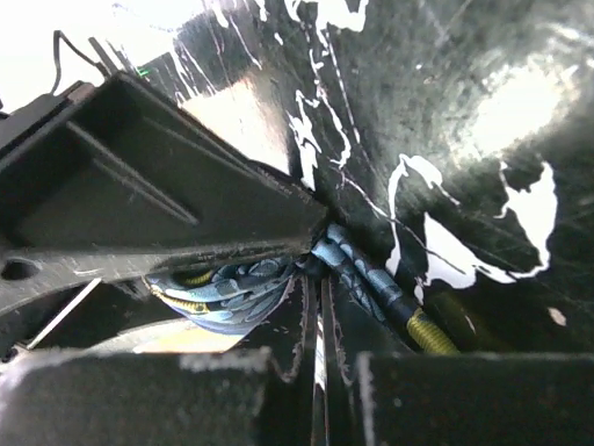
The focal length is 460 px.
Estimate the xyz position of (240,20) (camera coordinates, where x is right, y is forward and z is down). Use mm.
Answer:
(-13, 102, -46)

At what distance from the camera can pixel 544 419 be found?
0.03 meters

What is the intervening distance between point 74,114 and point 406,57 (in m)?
0.11

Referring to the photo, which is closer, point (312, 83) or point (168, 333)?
point (312, 83)

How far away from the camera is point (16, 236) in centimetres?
13.0

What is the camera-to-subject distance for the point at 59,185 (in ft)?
0.46

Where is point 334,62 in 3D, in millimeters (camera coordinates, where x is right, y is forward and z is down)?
(6, 75, -27)

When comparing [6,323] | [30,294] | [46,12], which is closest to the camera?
[30,294]

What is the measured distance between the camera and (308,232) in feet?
0.41

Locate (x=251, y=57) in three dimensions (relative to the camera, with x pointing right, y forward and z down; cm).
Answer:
(-1.1, 11.1, -4.0)

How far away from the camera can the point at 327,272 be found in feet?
0.44

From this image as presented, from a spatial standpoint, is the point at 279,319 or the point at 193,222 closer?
the point at 279,319

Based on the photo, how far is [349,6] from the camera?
0.203 ft

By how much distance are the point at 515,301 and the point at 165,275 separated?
4.01 inches

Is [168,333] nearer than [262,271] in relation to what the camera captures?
No

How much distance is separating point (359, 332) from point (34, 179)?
10.3 centimetres

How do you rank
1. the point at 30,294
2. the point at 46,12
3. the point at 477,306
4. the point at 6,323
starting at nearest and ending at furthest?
the point at 477,306
the point at 30,294
the point at 6,323
the point at 46,12

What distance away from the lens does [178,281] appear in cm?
13.9

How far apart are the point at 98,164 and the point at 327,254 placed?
0.08 meters

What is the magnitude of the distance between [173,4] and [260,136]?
0.05 m

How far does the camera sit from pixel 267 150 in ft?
0.50

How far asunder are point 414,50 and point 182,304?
111 mm

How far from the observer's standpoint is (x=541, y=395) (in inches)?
1.24
